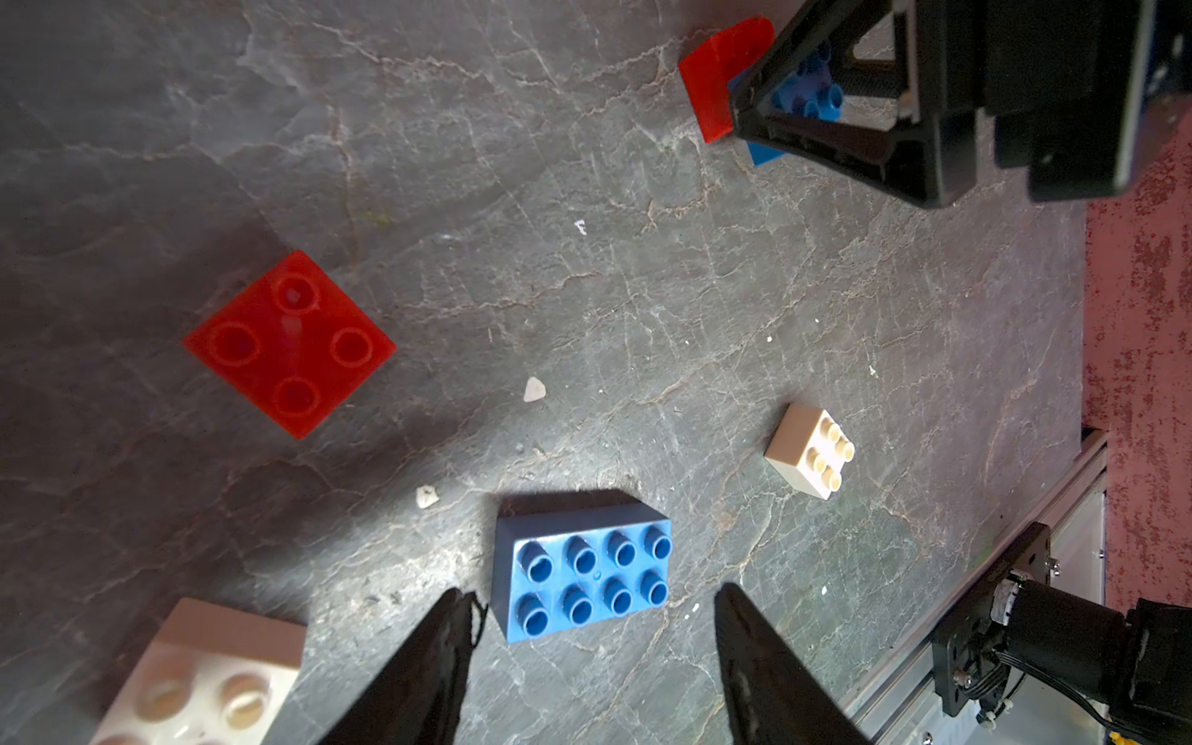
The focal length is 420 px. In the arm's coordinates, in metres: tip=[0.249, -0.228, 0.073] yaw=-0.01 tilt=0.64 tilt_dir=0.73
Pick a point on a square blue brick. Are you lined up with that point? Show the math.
Square blue brick: pixel (581, 565)
Where the gripper would land if lowered vertically: (521, 528)
Error right in the image: about 0.019 m
Error up in the image: about -0.014 m
Image right, in the arm's axes = (cos(yaw), sin(yaw)) = (cos(-0.01), sin(-0.01)) = (1.000, -0.010)
Image up, in the arm's axes = (-sin(yaw), cos(yaw)) = (0.010, 1.000)
Move = error right * image right + error up * image up = 0.019 * (1.000, -0.010) + (-0.014) * (0.010, 1.000) = (0.019, -0.014) m
Goal = tip + move = (0.249, -0.228) + (0.019, -0.014) = (0.268, -0.242) m
Distance to move = sqrt(0.019^2 + (-0.014)^2) = 0.024 m
Lined up (within 0.02 m)? 0.024 >= 0.02, so no
